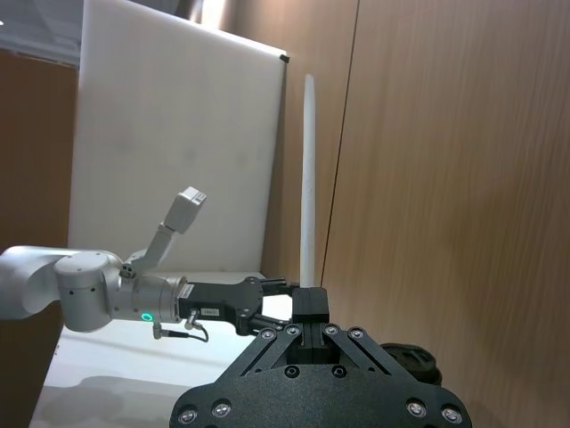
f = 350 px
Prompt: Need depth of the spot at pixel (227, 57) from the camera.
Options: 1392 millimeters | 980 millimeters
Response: 980 millimeters

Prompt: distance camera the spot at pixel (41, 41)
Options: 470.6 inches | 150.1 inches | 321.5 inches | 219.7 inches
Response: 150.1 inches

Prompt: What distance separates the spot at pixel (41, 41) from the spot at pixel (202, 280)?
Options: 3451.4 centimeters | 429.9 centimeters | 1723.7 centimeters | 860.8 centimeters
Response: 429.9 centimeters

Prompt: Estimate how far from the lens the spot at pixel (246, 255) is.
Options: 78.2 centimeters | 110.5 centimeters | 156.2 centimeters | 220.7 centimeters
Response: 110.5 centimeters

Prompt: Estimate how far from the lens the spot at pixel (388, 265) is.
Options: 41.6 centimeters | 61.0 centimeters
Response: 61.0 centimeters

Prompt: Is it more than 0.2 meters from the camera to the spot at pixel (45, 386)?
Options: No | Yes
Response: Yes

